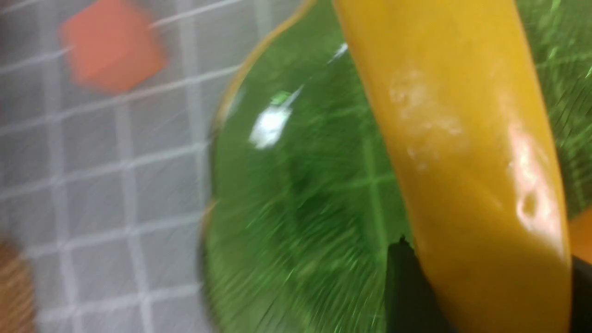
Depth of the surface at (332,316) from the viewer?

Somewhere near 22.5 centimetres.

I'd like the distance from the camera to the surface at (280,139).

Maybe 22.5 centimetres.

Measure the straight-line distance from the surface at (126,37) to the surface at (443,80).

Around 20.7 centimetres.

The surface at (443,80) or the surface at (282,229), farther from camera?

The surface at (282,229), it's more distant.

